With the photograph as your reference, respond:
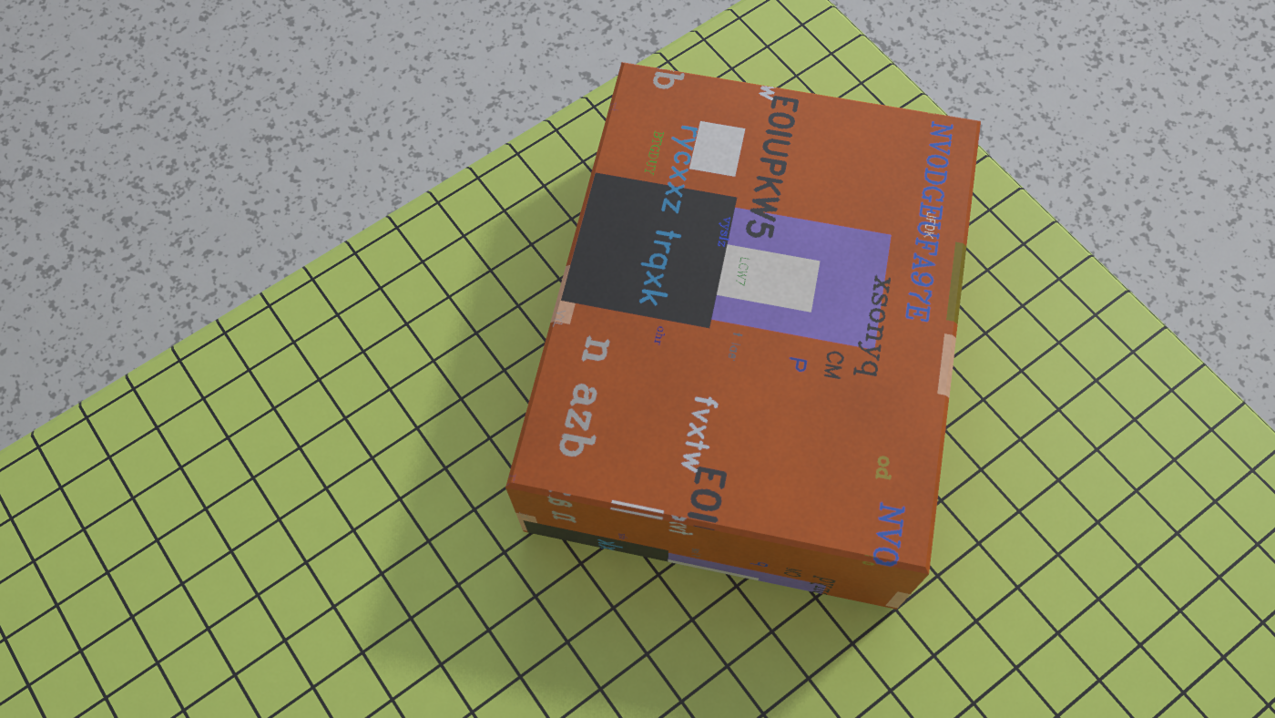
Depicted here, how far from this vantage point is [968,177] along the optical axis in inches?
7.91

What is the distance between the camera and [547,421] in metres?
0.184

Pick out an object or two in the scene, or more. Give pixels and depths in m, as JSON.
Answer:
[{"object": "box", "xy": [755, 337], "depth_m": 0.189}]

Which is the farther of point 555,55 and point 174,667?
point 555,55

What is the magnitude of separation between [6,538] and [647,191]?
131 mm

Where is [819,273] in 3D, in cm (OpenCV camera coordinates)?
(3.1, -1.4, 19.4)

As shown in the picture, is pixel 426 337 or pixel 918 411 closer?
pixel 918 411

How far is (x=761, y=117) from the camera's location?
20.7 cm

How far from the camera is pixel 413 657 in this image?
0.196 m

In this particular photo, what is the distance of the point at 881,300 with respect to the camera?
191 millimetres

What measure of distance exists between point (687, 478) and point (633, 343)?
0.025 metres

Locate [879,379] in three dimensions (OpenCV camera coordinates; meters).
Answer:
(0.039, 0.003, 0.186)

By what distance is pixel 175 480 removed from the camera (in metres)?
0.210

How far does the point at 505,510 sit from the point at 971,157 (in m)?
0.104

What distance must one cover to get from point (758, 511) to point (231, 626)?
0.310ft

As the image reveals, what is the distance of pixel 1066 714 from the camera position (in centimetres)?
19.1

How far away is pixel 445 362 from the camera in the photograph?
0.717 ft

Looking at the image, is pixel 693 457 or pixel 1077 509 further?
pixel 1077 509
